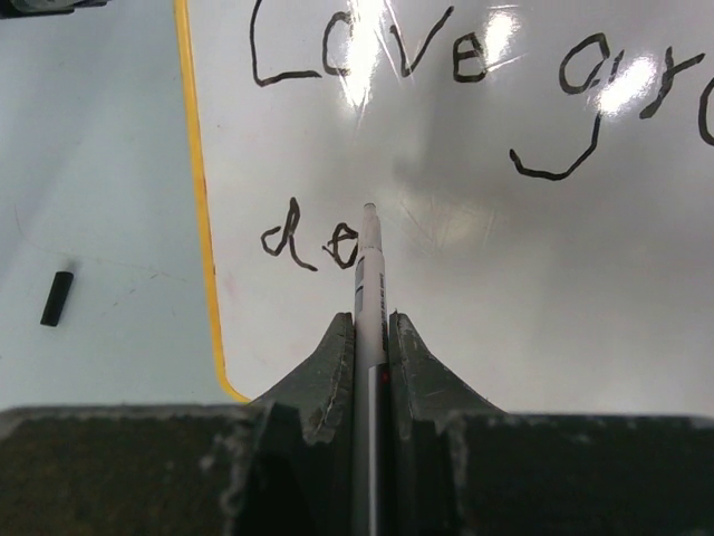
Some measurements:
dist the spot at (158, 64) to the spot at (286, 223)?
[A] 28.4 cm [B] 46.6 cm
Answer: A
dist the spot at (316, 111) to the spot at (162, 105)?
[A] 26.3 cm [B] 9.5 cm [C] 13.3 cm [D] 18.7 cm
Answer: A
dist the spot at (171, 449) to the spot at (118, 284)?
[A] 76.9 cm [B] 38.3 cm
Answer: B
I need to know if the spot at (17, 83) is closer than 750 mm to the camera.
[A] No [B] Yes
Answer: B
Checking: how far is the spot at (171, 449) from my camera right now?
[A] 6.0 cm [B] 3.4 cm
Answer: B
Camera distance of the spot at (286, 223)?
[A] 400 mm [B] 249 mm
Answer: B
